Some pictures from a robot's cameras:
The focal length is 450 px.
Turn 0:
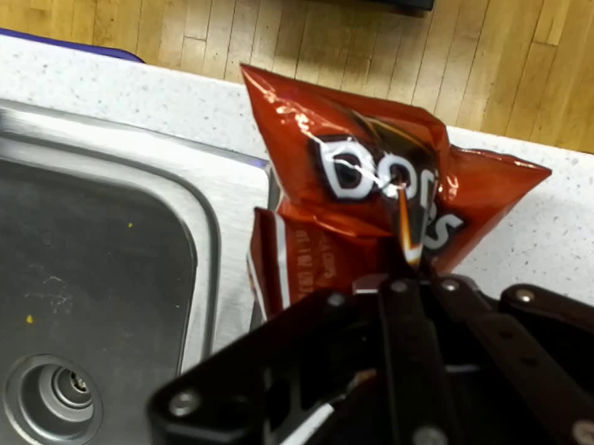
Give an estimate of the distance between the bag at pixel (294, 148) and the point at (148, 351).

37.4 cm.

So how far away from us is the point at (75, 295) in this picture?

45.8 cm.

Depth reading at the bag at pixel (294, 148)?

15.2 cm.

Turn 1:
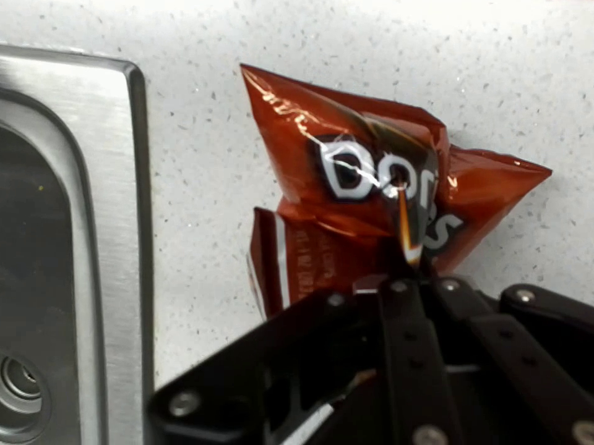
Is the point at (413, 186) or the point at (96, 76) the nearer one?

The point at (413, 186).

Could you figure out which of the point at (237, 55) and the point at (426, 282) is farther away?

The point at (237, 55).

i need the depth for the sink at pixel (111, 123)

23.4 cm.

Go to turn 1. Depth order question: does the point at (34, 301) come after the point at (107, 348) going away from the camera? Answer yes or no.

Yes.

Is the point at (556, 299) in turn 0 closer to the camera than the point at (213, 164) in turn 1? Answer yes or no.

Yes.

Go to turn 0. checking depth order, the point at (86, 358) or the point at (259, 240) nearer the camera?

The point at (259, 240).

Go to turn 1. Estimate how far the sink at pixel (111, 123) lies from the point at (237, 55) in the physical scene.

7.2 cm.

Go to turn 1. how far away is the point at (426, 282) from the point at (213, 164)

14.7 cm.

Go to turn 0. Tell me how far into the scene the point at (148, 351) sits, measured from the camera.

45.9 cm.

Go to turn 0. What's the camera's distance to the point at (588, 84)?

102.2 cm.

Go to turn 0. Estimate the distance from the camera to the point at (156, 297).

44.6 cm.

